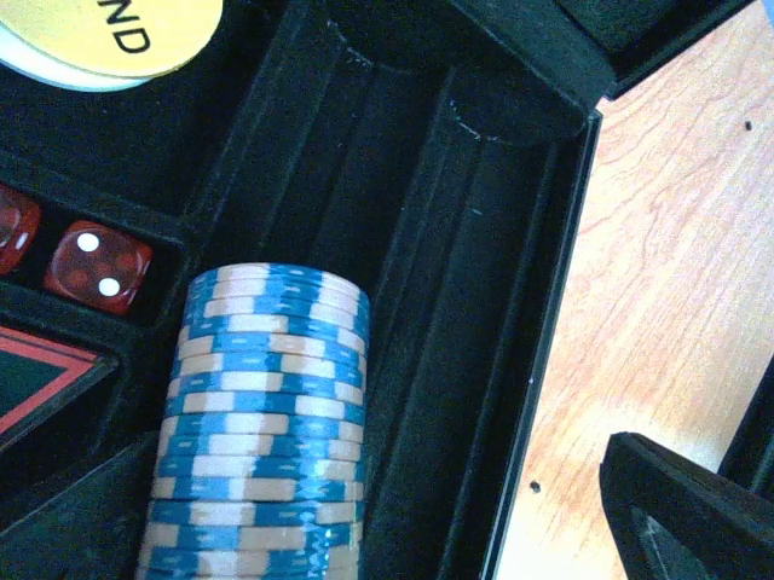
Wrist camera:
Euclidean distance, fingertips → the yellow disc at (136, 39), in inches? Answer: 3.9
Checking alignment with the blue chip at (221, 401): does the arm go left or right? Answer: left
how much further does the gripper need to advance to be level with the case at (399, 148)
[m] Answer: 0.073
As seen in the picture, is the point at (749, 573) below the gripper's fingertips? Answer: yes
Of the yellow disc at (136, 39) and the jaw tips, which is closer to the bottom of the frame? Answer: the jaw tips
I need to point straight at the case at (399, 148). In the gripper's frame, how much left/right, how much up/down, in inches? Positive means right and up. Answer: (0.2, 2.0)
